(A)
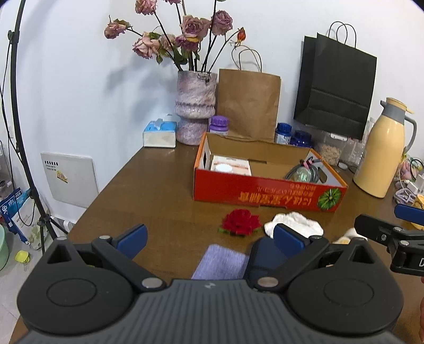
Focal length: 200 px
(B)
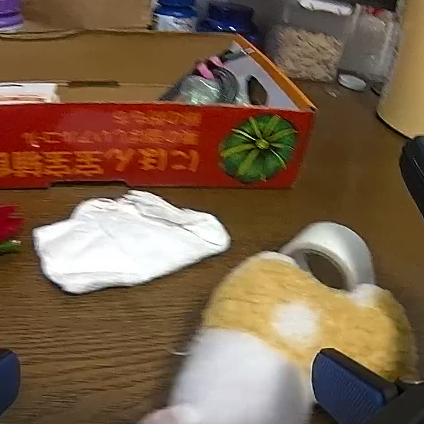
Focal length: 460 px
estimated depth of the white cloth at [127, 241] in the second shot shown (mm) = 272
